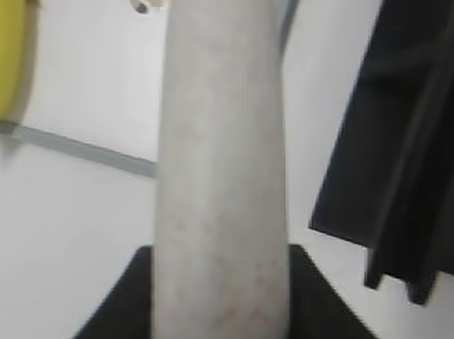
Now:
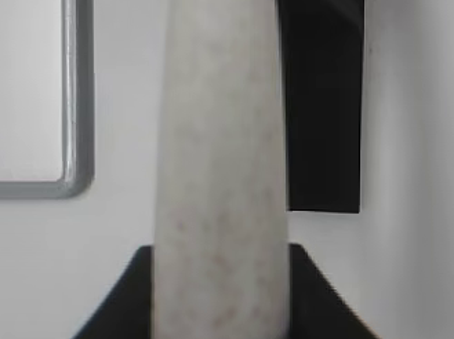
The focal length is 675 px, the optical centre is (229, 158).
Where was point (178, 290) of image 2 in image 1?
moved
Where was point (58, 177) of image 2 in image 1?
hidden
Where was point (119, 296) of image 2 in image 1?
on the gripper
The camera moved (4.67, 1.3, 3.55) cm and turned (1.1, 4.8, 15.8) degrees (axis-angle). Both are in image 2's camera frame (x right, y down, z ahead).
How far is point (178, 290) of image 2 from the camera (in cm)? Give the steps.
Match in image 1: it moved, so can't triangulate
Depth by eye ≈ 8.7 cm
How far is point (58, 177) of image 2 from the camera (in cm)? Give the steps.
Match in image 1: hidden, so can't triangulate
Depth by eye ≈ 29.0 cm
